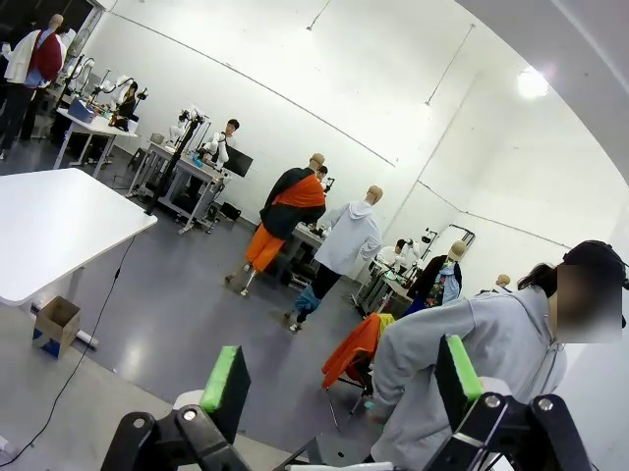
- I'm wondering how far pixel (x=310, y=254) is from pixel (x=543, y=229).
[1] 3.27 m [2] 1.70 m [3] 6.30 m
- [1]
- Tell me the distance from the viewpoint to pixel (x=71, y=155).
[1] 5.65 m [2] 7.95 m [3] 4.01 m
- [3]
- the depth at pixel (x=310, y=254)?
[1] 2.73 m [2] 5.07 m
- [2]
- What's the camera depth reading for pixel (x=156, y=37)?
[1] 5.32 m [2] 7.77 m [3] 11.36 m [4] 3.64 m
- [1]
